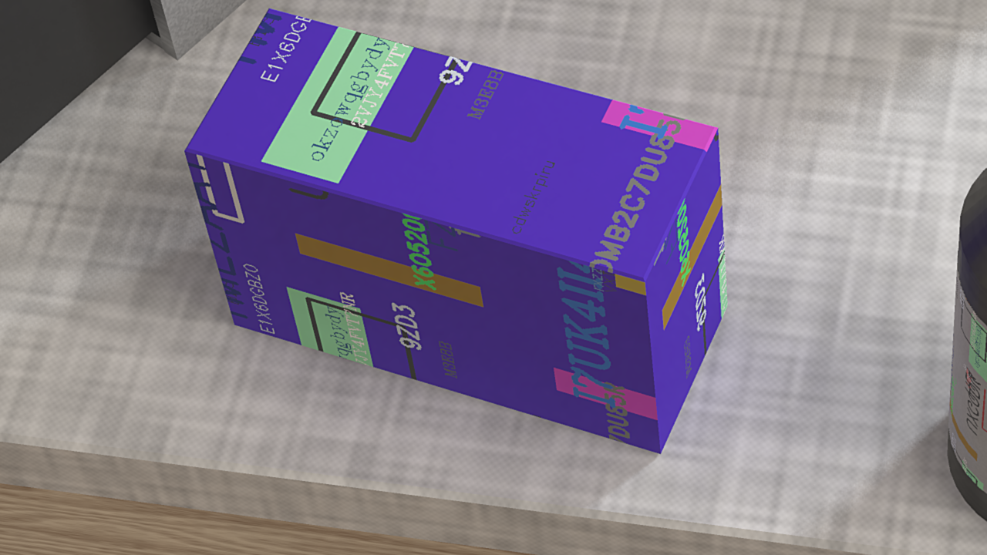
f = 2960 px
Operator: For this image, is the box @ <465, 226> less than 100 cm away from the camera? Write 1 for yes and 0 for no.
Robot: 1
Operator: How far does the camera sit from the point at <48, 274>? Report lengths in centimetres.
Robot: 95.0 cm.
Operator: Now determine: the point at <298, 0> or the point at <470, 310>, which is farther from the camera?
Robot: The point at <298, 0>.
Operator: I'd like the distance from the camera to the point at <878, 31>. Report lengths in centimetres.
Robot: 97.7 cm.
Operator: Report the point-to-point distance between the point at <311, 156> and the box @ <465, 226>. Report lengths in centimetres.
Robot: 5.3 cm.
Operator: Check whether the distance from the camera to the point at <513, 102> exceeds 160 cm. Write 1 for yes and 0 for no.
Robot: 0
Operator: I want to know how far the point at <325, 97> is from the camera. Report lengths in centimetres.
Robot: 86.5 cm.
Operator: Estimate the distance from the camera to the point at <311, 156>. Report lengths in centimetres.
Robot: 85.2 cm.
